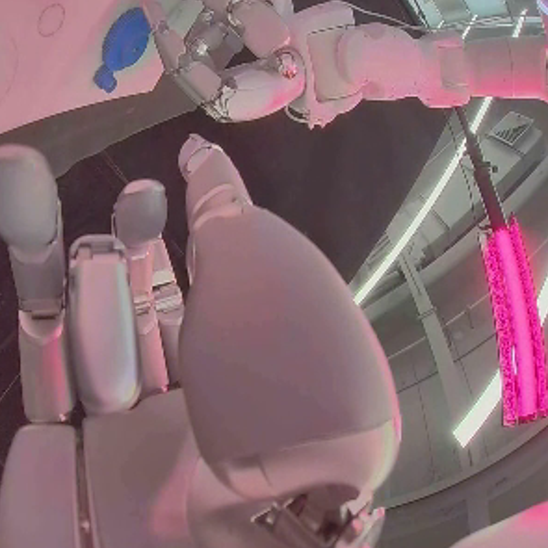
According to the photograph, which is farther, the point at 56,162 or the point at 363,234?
the point at 363,234

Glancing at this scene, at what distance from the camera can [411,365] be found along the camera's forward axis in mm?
2404

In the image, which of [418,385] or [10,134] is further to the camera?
[418,385]

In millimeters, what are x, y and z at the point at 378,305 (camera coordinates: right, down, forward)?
(1204, 303, 2843)

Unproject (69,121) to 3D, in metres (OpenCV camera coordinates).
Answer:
(-0.229, -0.139, 0.199)

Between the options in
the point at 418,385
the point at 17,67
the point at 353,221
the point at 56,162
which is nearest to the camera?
the point at 17,67

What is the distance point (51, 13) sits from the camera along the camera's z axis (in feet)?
0.285

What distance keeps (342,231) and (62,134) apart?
3.411 feet

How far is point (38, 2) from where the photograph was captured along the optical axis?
7.1cm

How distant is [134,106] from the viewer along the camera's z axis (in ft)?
1.105

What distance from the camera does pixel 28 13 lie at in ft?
0.230

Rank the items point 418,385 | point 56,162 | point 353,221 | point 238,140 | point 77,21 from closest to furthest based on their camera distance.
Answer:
point 77,21 → point 56,162 → point 238,140 → point 353,221 → point 418,385

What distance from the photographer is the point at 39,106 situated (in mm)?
138

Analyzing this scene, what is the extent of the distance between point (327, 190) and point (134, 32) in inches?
35.09

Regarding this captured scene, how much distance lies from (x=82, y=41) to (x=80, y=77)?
1.58 inches

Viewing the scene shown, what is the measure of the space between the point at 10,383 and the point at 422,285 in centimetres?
316.7

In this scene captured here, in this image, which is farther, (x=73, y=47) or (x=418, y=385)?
(x=418, y=385)

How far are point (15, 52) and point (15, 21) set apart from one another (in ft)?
0.077

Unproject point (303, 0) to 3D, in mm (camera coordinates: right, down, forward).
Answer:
(125, -614, 556)

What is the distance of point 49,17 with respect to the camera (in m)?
0.087

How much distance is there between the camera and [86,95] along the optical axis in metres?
0.195

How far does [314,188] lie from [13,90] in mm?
963

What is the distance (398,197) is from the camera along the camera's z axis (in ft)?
3.444
